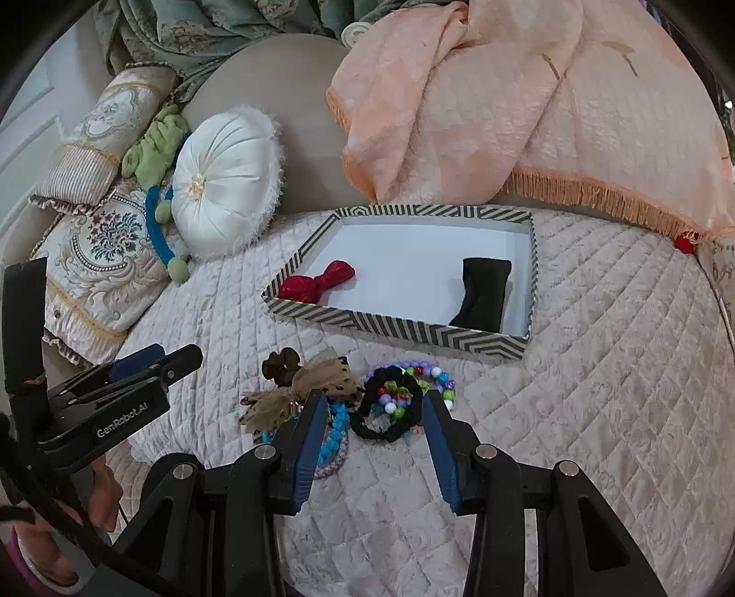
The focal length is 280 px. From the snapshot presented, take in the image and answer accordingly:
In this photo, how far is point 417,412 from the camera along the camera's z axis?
21.1 cm

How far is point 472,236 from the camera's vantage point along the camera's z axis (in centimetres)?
38.1

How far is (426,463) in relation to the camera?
0.21 metres

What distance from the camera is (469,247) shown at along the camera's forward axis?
365mm

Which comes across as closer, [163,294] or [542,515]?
[542,515]

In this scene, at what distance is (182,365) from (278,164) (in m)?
0.50

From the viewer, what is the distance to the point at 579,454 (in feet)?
0.55

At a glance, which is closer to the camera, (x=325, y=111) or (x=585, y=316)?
(x=585, y=316)

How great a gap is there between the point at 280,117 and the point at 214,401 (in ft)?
1.96

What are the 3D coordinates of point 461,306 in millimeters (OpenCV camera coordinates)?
(102, -22, 304)

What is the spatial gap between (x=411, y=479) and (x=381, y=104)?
0.53 meters

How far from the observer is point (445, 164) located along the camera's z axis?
411 millimetres

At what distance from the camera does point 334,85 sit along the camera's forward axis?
406 millimetres

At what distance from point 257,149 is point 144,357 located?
49.4 centimetres

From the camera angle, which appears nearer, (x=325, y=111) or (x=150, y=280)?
(x=325, y=111)

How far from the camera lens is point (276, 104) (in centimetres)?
47.1

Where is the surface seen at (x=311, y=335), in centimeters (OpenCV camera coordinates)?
(-7.1, 1.1, 34.1)

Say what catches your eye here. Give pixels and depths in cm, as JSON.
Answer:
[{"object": "red bow", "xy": [317, 283], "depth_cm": 36.7}, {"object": "black bow", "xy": [483, 294], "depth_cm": 26.3}, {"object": "black scrunchie", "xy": [386, 413], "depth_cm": 24.7}, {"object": "striped tray", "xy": [400, 329], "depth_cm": 28.2}, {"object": "quilt", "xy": [597, 368], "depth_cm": 20.6}]
